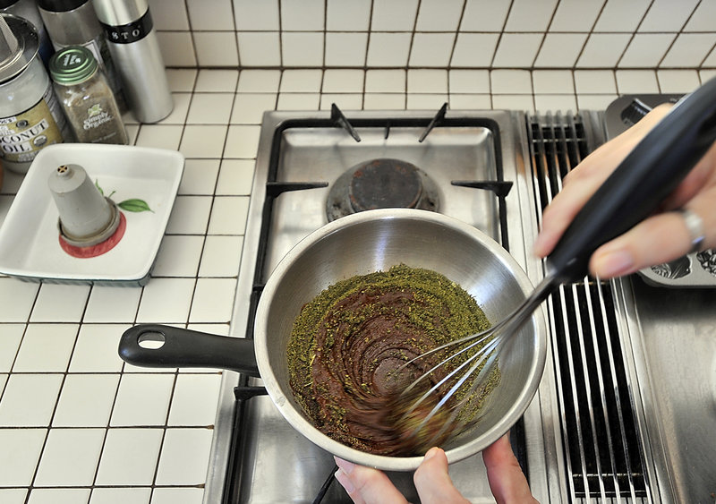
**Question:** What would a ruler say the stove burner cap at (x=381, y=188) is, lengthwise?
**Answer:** About 93 mm

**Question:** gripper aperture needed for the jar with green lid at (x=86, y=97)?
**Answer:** About 46 mm

